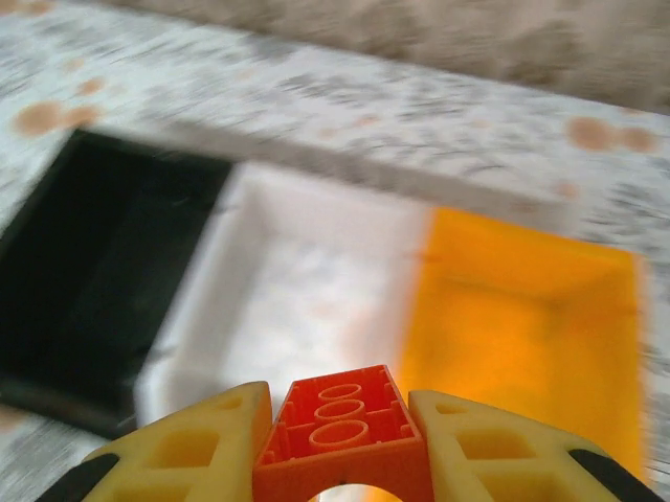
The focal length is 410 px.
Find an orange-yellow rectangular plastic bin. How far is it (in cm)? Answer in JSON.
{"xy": [523, 314], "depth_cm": 29.1}
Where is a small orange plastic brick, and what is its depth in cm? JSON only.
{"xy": [341, 445], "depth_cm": 7.4}
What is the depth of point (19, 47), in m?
0.412
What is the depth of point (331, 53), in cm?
40.2
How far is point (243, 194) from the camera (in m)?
0.248
